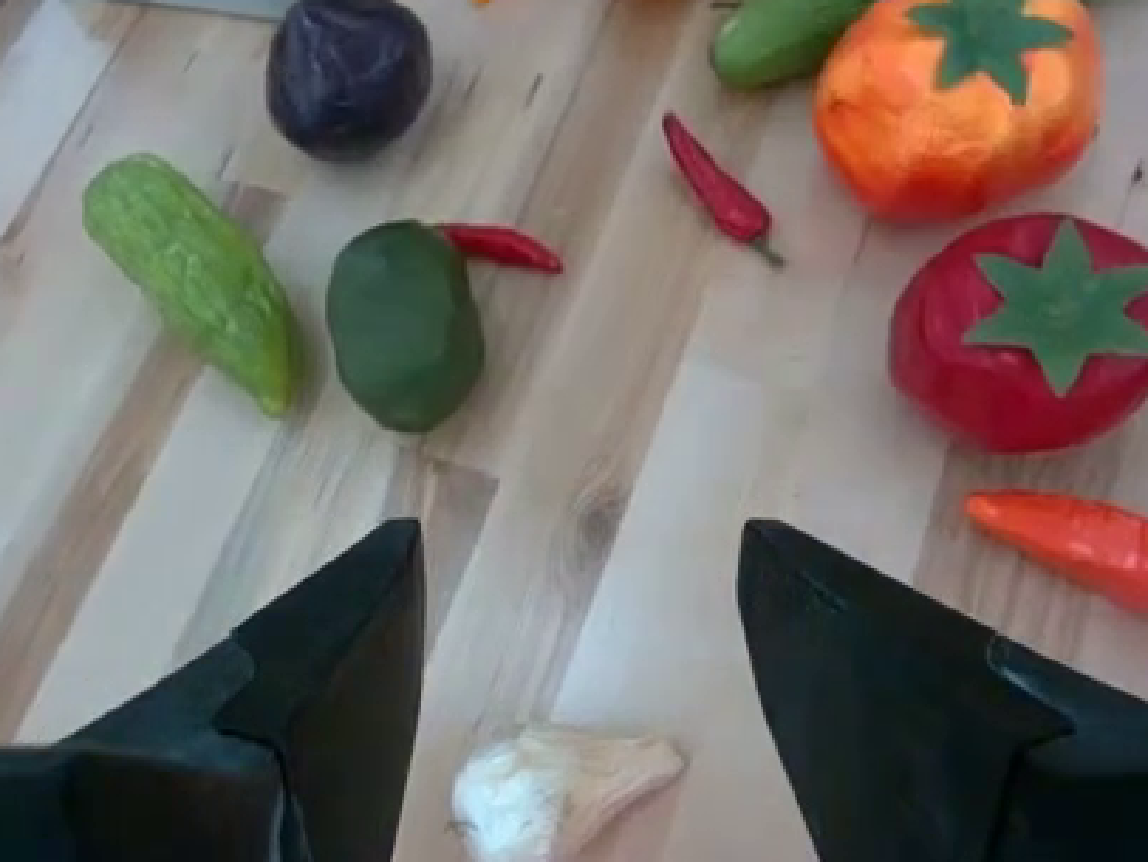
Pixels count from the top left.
- viewer distance to the red tomato at pixel column 976, row 382: 23.9 centimetres
- the small garlic bulb at pixel column 541, row 789 aperture needed: 3.3 centimetres
- estimated 3D distance, the red chili pepper at pixel column 736, row 213 to the small garlic bulb at pixel column 541, row 789: 19.8 centimetres
- the red chili pepper at pixel column 736, row 213 depth from viewpoint: 31.8 centimetres
- length estimate for the small garlic bulb at pixel column 541, row 789: 4.9 centimetres
- depth to the orange tomato at pixel column 937, row 145: 26.6 centimetres
